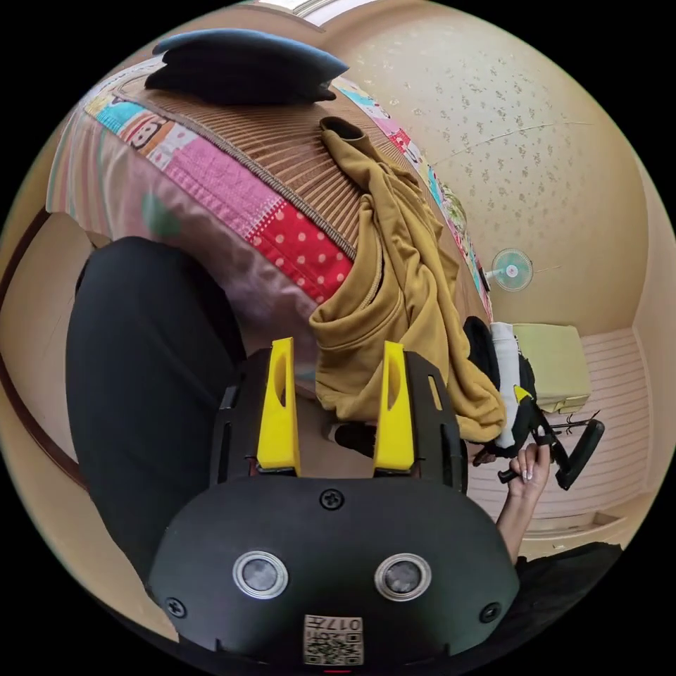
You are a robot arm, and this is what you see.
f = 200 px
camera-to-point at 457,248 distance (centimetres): 81.1
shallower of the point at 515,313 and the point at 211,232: point at 211,232
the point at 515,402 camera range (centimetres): 39.4
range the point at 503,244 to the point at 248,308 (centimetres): 204.8
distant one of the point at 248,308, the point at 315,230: point at 248,308
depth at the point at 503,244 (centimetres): 126.5
